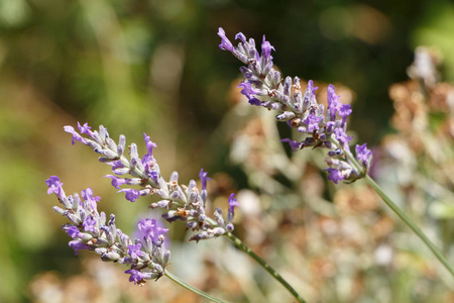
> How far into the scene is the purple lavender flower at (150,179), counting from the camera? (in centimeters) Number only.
26.1
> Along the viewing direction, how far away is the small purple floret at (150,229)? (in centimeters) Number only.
26.9
